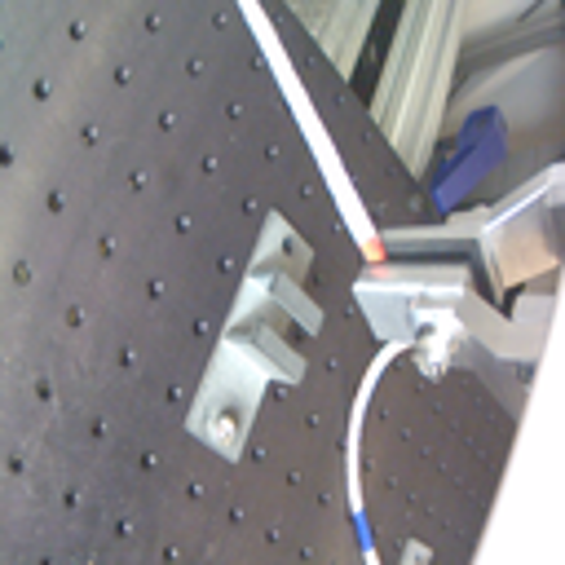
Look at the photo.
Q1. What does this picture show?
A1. A metal gripper is beside a white cable over a dark board with rows of holes, where a metal bracket is also mounted.

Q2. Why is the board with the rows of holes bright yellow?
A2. The board isn't bright yellow; it is dark, a greyish brown.

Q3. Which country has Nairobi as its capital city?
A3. Nairobi is the capital of Kenya.

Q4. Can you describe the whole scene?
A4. A dark perforated board fills most of the view, with a silver bracket fixed to it and a white cable running across. Metal gripper jaws reach in from the right near the cable. Metal rails and a blue object can be seen in the background at the upper right.

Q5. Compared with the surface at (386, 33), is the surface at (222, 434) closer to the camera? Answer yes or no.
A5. yes

